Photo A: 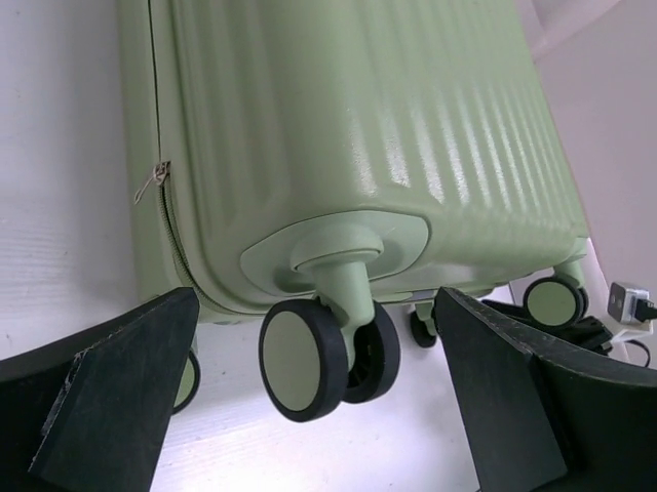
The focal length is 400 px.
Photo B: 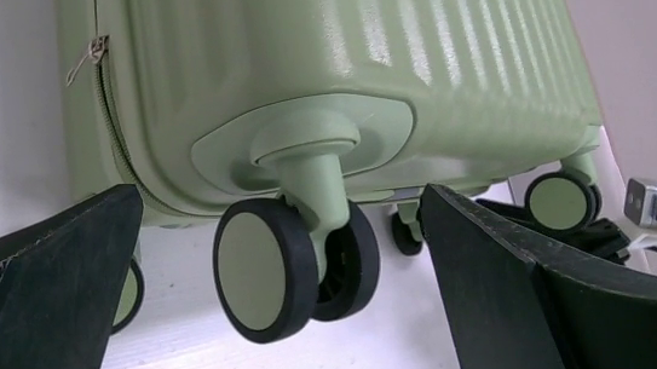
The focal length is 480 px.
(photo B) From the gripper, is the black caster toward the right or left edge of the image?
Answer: Left
